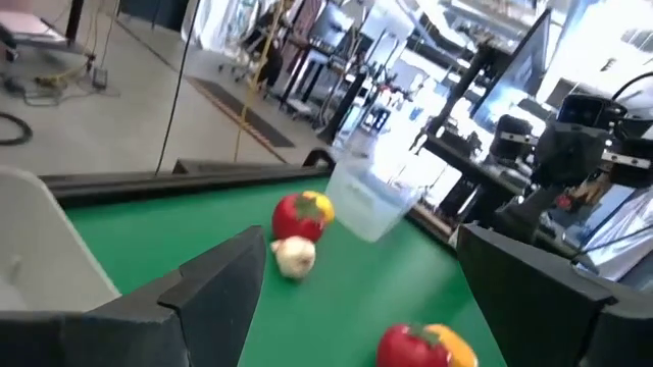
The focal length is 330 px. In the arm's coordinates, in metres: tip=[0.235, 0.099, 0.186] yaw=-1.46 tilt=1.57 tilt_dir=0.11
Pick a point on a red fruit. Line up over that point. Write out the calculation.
Red fruit: pixel (411, 348)
Going straight down, the gripper lands: below the picture
Gap right in the picture ≈ 0.146 m
Gap up in the picture ≈ 0.135 m
Picture right, in the arm's axes = (cos(yaw), sin(yaw)) = (cos(-1.46), sin(-1.46)) = (0.111, -0.994)
Picture up, in the arm's axes = (-sin(yaw), cos(yaw)) = (0.994, 0.111)
Move = gap right * picture right + gap up * picture up = 0.146 * (0.111, -0.994) + 0.135 * (0.994, 0.111) = (0.150, -0.130) m
New position = tip + move = (0.235, 0.099) + (0.150, -0.130) = (0.385, -0.031) m
Distance to move = sqrt(0.150^2 + (-0.130)^2) = 0.198 m
Lined up to begin with (within 0.02 m)? 0.198 >= 0.02, so no
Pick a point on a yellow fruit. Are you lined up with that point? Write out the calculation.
Yellow fruit: pixel (465, 352)
Going straight down, the gripper lands: below the picture
Gap right in the picture ≈ 0.233 m
Gap up in the picture ≈ 0.175 m
Picture right, in the arm's axes = (cos(yaw), sin(yaw)) = (cos(-1.46), sin(-1.46)) = (0.111, -0.994)
Picture up, in the arm's axes = (-sin(yaw), cos(yaw)) = (0.994, 0.111)
Move = gap right * picture right + gap up * picture up = 0.233 * (0.111, -0.994) + 0.175 * (0.994, 0.111) = (0.200, -0.212) m
New position = tip + move = (0.235, 0.099) + (0.200, -0.212) = (0.435, -0.113) m
Distance to move = sqrt(0.200^2 + (-0.212)^2) = 0.291 m
Lined up (within 0.02 m)? 0.291 >= 0.02, so no
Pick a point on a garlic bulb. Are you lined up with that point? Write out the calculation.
Garlic bulb: pixel (293, 250)
Going straight down, the gripper lands: below the picture
Gap right in the picture ≈ 0.022 m
Gap up in the picture ≈ 0.228 m
Picture right, in the arm's axes = (cos(yaw), sin(yaw)) = (cos(-1.46), sin(-1.46)) = (0.111, -0.994)
Picture up, in the arm's axes = (-sin(yaw), cos(yaw)) = (0.994, 0.111)
Move = gap right * picture right + gap up * picture up = 0.022 * (0.111, -0.994) + 0.228 * (0.994, 0.111) = (0.229, 0.003) m
New position = tip + move = (0.235, 0.099) + (0.229, 0.003) = (0.464, 0.102) m
Distance to move = sqrt(0.229^2 + 0.003^2) = 0.229 m
Lined up (within 0.02 m)? 0.229 >= 0.02, so no
